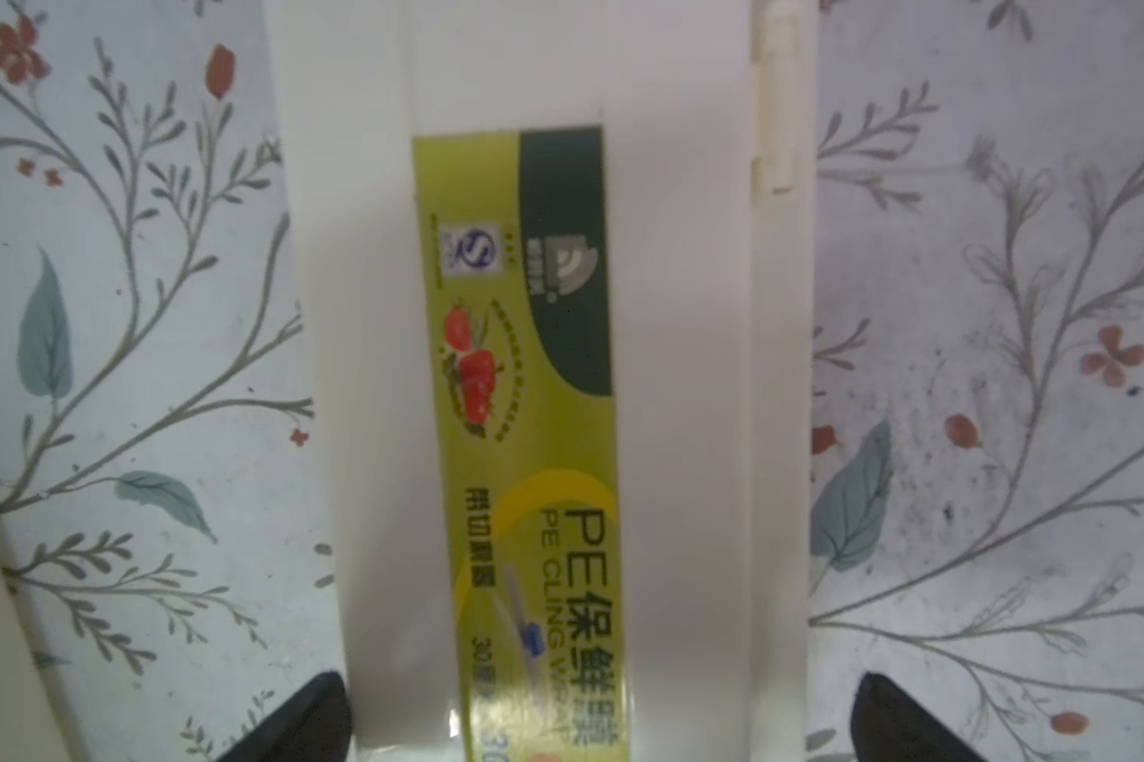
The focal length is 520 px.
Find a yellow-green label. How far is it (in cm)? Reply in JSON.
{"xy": [513, 227], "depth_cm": 8.2}
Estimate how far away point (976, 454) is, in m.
0.114
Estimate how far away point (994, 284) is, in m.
0.108
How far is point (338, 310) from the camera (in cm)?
8.6
